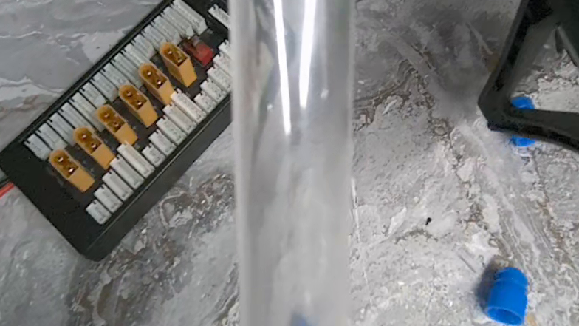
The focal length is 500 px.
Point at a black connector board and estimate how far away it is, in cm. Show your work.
Position in the image: (141, 115)
Edges: (98, 61), (192, 161)
Apparent size = sqrt((192 - 98)^2 + (161 - 61)^2) = 137 px
Physical size ≈ 6.8 cm
Depth = focal length * physical size / apparent size = 500 * 6.8 / 137 = 24.8 cm
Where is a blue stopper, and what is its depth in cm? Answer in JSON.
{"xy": [505, 309], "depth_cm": 21.2}
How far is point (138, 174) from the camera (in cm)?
23.2
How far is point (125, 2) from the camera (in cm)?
28.5
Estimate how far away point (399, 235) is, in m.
0.23
